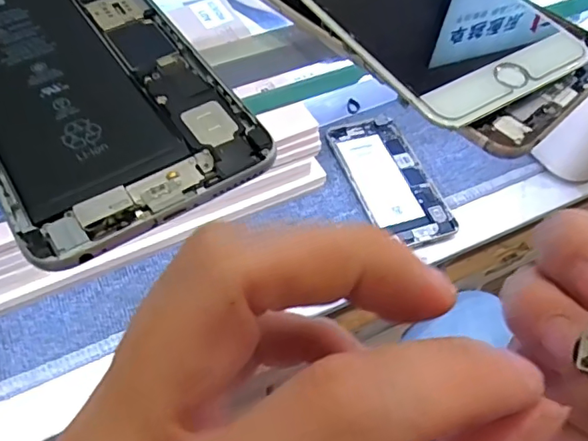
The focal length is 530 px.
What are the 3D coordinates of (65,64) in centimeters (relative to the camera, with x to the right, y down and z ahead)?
(-7.9, -5.4, 18.2)

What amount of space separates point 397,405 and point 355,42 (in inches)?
5.54

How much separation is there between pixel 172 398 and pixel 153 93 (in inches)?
4.78

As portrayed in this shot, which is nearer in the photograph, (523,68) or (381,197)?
(523,68)

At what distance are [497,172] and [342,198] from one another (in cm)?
16.5

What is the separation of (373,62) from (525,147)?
0.057 m

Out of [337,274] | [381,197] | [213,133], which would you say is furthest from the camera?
[381,197]

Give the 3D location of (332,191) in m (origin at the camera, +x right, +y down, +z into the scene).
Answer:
(0.037, -0.028, 0.510)

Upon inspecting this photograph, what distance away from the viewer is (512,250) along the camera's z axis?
0.579 m

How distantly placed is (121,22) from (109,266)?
296 mm

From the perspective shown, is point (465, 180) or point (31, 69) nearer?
point (31, 69)

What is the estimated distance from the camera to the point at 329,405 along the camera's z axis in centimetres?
7.1

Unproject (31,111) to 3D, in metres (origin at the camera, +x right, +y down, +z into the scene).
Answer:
(-0.083, -0.035, 0.168)

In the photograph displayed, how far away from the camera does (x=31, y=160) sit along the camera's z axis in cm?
15.6

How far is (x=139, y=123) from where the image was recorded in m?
0.168

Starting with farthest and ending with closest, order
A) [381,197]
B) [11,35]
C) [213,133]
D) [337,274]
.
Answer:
[381,197] → [11,35] → [213,133] → [337,274]

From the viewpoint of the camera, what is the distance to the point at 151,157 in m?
0.160

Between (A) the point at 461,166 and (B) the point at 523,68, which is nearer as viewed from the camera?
(B) the point at 523,68

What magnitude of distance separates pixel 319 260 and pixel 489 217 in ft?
1.557

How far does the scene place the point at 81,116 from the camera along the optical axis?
0.552 ft

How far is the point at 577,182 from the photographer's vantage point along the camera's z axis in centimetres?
52.1

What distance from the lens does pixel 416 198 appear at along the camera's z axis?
50.6cm

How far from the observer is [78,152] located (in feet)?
0.524
